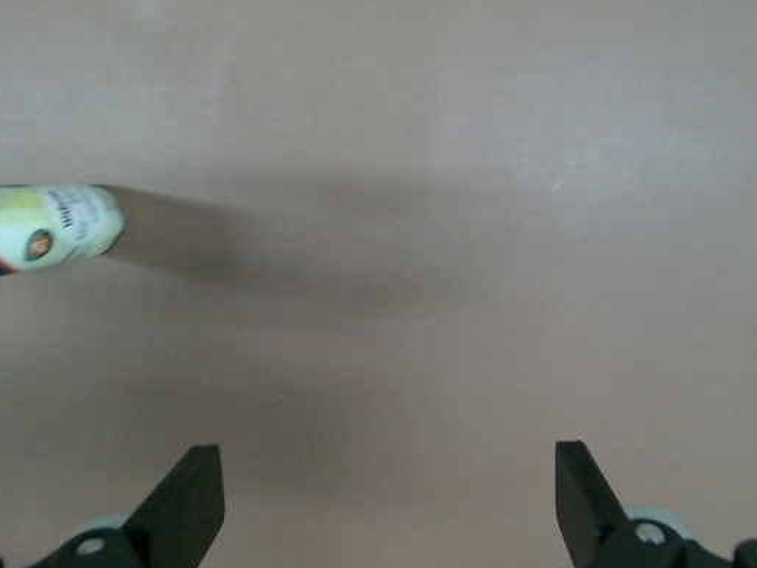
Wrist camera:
The approach depth from the fingertips to the can is about 27.5 cm.
The end effector points straight at the can after shifting 30.5 cm left and 4.1 cm up.
